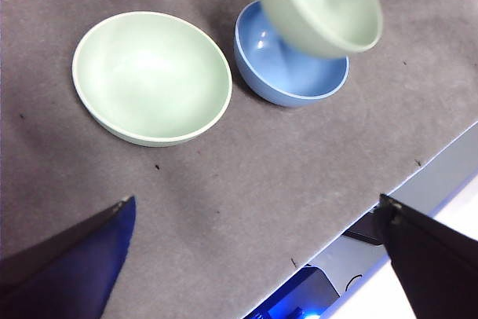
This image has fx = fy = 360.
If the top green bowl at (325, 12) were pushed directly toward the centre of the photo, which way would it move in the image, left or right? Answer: left
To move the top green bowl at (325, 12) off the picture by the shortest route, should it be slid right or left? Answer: right
